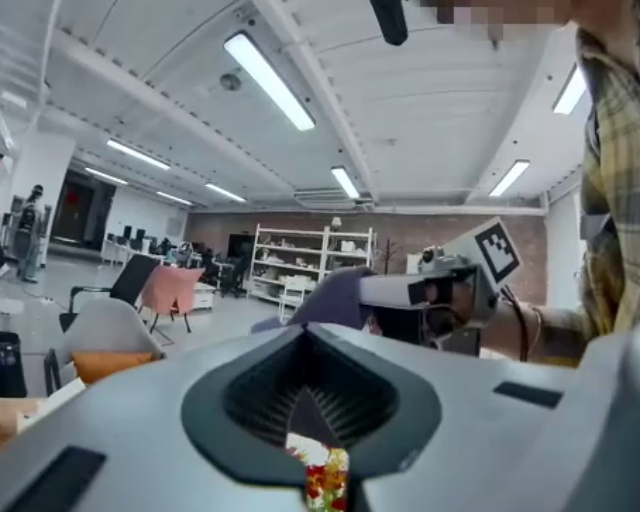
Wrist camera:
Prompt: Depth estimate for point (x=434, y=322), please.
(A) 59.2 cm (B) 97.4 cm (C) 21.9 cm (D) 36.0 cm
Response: (C) 21.9 cm

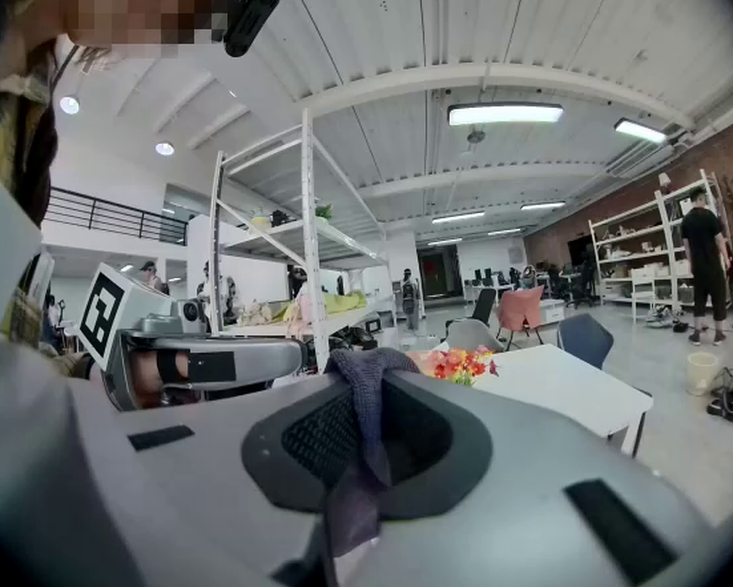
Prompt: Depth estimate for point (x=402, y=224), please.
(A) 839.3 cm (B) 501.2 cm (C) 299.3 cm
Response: (B) 501.2 cm

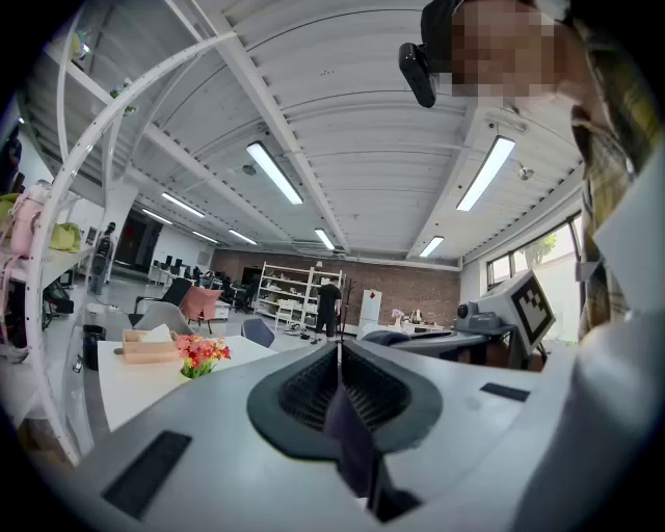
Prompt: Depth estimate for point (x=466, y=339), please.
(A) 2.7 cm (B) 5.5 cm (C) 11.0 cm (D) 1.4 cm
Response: (C) 11.0 cm

